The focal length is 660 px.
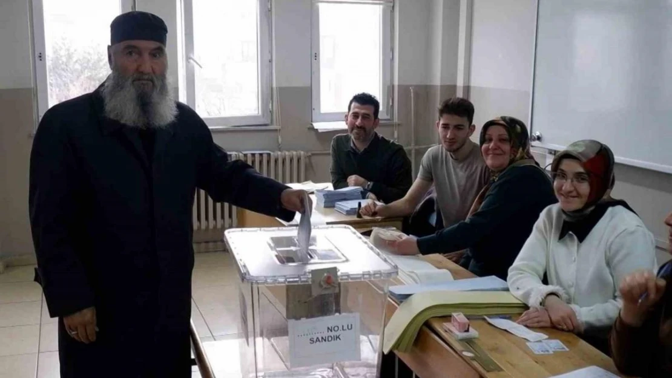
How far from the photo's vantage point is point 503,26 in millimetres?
4477

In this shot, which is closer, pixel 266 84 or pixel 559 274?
pixel 559 274

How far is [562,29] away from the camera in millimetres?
3723

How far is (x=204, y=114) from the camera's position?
4.99 meters

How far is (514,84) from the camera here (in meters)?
4.33

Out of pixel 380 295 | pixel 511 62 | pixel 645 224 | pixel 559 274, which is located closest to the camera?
pixel 380 295

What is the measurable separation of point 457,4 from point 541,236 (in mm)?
3501

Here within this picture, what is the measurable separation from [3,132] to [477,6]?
3.49m

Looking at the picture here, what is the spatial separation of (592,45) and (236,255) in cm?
266

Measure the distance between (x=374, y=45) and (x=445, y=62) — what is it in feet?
1.99

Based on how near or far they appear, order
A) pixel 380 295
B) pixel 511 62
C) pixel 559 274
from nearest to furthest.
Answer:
pixel 380 295
pixel 559 274
pixel 511 62

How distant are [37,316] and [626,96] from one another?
339cm

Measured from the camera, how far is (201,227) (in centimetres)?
500

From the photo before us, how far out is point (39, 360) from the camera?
10.4ft

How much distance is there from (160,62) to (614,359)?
1.38 meters

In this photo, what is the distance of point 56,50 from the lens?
4625mm

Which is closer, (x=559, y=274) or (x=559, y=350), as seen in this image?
(x=559, y=350)

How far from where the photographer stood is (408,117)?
17.6ft

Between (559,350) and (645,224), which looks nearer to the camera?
(559,350)

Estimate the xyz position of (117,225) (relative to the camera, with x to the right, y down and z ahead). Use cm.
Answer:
(-55, 9, 166)

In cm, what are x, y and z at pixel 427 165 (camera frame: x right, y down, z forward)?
(45, -12, 322)

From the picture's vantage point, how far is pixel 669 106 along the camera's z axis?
2.95 meters

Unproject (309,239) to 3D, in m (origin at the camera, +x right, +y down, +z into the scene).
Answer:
(-0.06, 0.12, 1.57)
